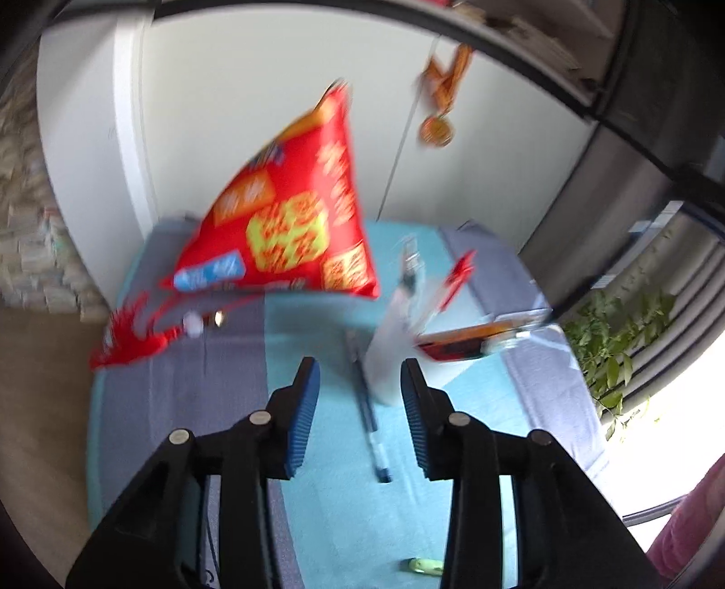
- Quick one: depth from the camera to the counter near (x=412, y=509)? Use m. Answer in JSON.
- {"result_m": 0.171}
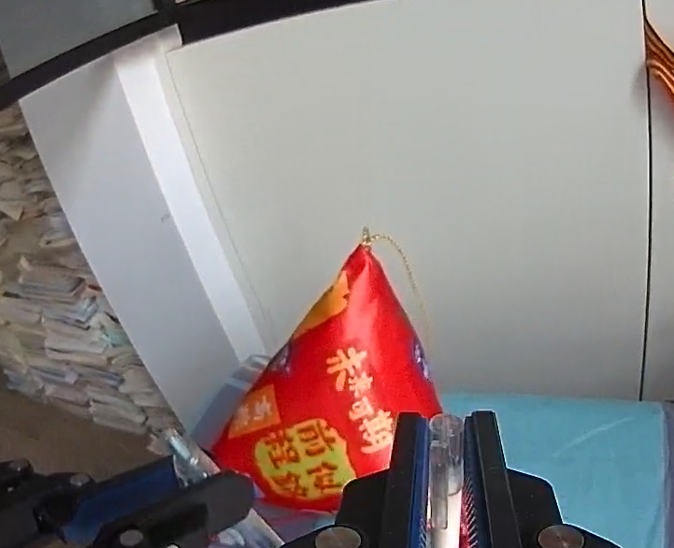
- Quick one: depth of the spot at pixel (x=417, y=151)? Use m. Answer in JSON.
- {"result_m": 0.580}
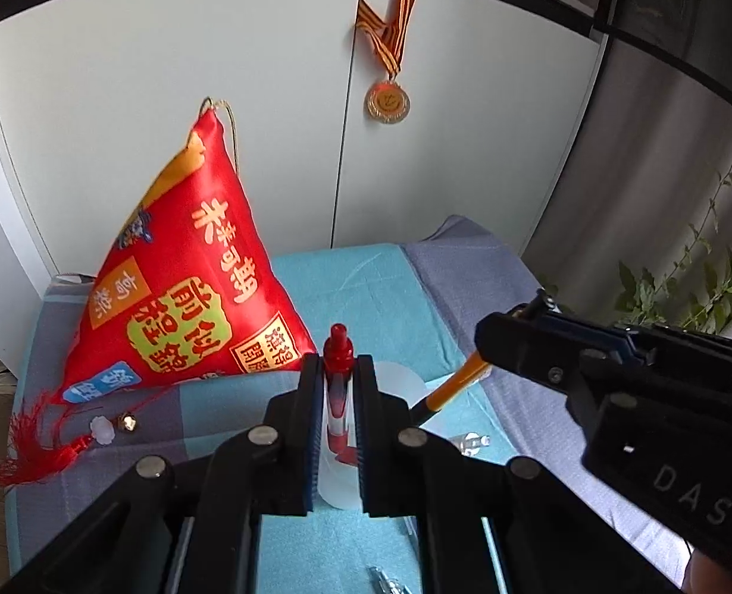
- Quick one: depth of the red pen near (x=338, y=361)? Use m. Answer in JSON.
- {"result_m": 0.112}
